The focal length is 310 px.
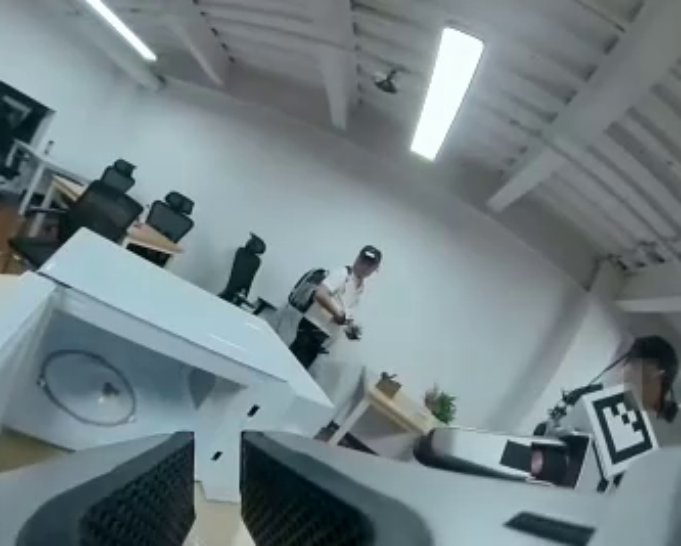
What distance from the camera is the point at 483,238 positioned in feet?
10.099

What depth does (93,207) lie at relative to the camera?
1.539m

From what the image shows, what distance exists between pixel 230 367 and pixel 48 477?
1.125 feet

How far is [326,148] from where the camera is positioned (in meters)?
3.193

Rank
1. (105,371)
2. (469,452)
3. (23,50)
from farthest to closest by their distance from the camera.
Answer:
1. (23,50)
2. (105,371)
3. (469,452)

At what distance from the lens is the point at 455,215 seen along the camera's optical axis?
10.184ft

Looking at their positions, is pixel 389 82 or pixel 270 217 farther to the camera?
pixel 270 217

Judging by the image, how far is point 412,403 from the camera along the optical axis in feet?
8.224

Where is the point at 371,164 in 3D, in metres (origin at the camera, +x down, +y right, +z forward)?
(-1.076, 0.341, 3.168)

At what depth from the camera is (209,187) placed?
319.9cm

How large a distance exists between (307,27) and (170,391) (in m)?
2.908

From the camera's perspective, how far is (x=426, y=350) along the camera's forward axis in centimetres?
300.4

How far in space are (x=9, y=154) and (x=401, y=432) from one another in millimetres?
5415

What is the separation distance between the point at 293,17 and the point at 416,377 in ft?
10.941

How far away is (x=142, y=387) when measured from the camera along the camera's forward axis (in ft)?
1.574

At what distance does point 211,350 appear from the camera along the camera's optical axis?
350mm

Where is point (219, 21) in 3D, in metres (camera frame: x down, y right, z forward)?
(-2.619, -0.997, 2.521)

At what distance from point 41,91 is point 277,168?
3.129m

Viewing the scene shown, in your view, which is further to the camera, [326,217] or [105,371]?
[326,217]

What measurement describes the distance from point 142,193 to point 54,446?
12.287ft

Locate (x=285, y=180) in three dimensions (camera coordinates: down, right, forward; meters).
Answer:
(-0.972, -0.539, 3.188)

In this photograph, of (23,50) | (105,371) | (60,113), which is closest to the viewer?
(105,371)

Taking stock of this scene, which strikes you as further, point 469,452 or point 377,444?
point 377,444
